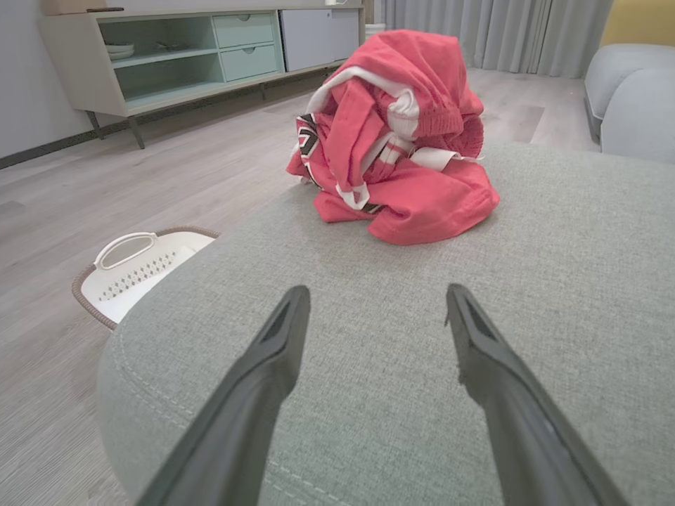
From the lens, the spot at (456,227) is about twenty-four centimetres away.
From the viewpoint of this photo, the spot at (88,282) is sixty-nine centimetres away.
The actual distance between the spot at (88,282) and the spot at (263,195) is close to sixty-one centimetres.
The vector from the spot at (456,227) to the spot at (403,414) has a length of fourteen centimetres.
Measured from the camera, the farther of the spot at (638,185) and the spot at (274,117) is the spot at (274,117).
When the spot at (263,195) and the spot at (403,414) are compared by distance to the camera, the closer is the spot at (403,414).
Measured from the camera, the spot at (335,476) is fourteen centimetres away.
